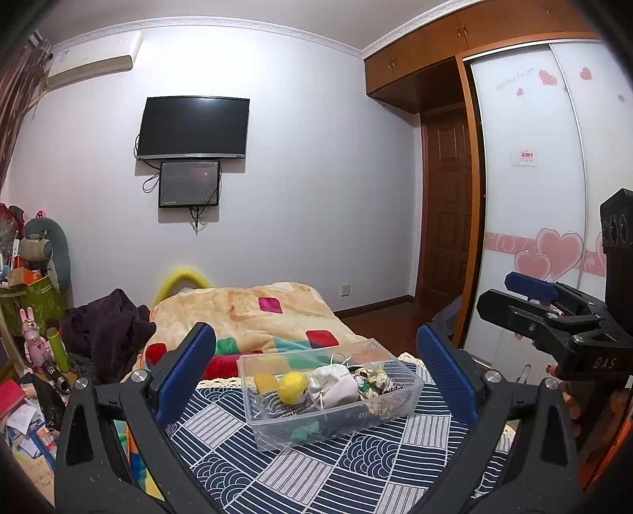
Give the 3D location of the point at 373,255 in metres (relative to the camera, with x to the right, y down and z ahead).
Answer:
(0.509, -0.003, 2.141)

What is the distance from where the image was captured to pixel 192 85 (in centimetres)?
118.6

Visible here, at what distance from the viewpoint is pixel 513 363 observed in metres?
0.626

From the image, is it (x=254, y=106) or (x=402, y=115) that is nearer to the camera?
(x=254, y=106)

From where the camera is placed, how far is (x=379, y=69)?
1608 mm

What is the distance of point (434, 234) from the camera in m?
2.129

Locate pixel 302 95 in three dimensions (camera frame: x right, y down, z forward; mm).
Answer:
(-106, -1219, 1567)

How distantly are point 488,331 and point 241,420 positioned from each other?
54.94 inches

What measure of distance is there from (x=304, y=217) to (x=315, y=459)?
63.84 inches

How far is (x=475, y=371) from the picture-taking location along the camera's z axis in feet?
0.236

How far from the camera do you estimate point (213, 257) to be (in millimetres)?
1500

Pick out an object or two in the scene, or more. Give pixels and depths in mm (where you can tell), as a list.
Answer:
- clear plastic bin [301,429]
- beige patchwork blanket [257,316]: 776 mm
- yellow-headed plush doll [293,386]: 274 mm
- TV [194,129]: 1219 mm
- blue patterned cloth [317,475]
- white drawstring pouch [334,386]: 311 mm

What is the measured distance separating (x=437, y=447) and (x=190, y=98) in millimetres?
1846

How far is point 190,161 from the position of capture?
1255mm

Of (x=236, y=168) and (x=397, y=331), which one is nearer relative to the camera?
(x=236, y=168)

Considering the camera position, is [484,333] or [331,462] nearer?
[331,462]

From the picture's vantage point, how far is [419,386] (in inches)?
11.74

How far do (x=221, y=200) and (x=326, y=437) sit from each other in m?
1.478
